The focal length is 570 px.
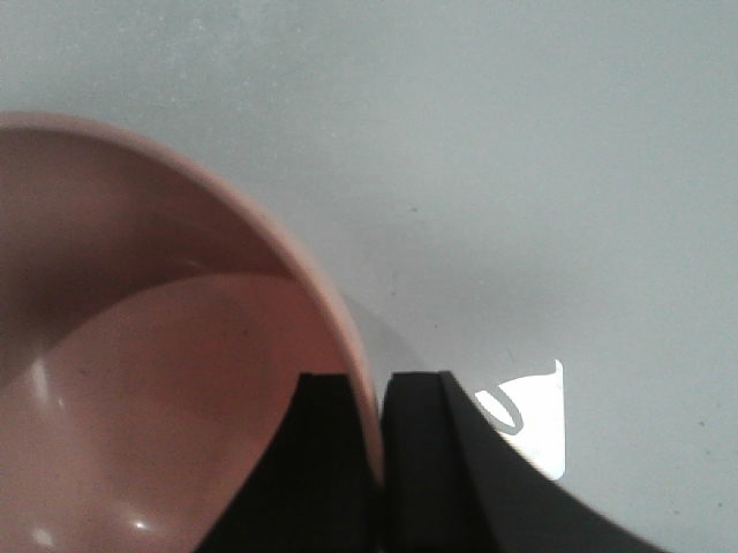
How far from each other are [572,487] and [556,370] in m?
0.04

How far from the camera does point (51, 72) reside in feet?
0.59

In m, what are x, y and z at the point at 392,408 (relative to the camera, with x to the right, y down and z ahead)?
(0.005, 0.026, 0.100)

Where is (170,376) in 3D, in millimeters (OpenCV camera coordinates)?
(-57, 33, 167)

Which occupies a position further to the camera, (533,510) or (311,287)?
(311,287)

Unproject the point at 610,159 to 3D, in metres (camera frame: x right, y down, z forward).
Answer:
(0.075, -0.032, 0.176)

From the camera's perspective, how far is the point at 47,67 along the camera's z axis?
0.18m

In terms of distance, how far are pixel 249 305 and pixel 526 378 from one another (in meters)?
0.09

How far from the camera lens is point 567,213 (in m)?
0.18

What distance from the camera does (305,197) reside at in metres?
0.18

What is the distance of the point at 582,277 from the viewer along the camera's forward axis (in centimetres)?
17.7

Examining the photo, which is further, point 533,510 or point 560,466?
point 560,466

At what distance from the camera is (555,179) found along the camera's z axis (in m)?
0.18

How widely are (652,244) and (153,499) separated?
0.547ft

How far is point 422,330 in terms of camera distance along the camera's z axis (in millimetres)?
178

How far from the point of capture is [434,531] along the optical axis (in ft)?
0.25

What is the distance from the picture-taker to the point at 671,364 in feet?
0.58

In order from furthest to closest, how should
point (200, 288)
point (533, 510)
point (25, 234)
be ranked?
1. point (200, 288)
2. point (25, 234)
3. point (533, 510)

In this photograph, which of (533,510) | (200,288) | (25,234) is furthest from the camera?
(200,288)

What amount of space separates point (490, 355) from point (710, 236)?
0.08m

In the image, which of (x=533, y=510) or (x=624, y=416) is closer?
(x=533, y=510)

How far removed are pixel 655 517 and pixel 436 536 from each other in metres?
0.14

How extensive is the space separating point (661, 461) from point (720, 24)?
13.5 cm
